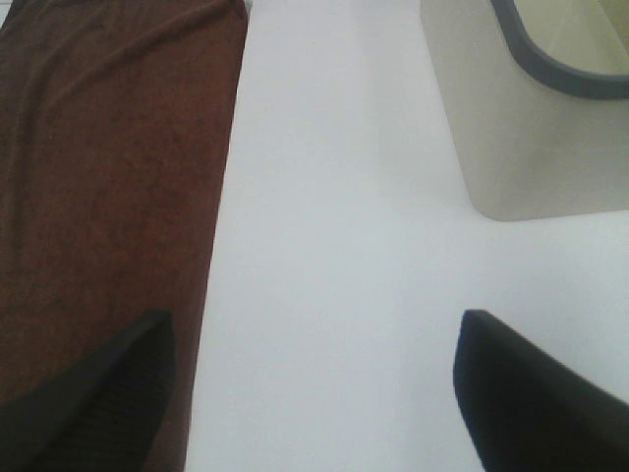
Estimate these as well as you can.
How far off is the spot at pixel [225, 74] from whoever took this picture?
About 568 millimeters.
Nearer to camera: the spot at pixel [313, 50], or the spot at pixel [25, 423]?
The closer one is the spot at pixel [25, 423].
How far away does the spot at pixel [578, 229] sit from the point where this was shot?
450 millimeters or so.
Can you see whether the spot at pixel [467, 334] or the spot at pixel [62, 96] is farther from the camera?
The spot at pixel [62, 96], by depth.
i need the depth for the spot at pixel [489, 294]
It's roughly 428 millimeters from the lens.
